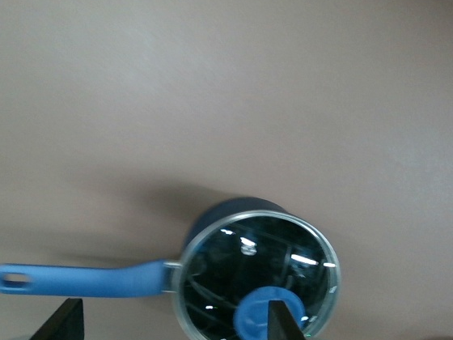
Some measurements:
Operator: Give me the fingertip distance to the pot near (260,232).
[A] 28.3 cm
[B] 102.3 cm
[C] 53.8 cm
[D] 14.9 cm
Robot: D
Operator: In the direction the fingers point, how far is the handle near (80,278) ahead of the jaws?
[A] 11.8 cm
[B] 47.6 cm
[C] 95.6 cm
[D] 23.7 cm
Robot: A
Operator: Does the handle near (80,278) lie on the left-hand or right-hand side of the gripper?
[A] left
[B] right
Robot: A
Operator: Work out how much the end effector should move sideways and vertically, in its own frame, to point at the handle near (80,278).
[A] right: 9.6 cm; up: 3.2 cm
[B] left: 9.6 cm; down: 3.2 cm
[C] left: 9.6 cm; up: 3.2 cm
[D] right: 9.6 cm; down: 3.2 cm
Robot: B
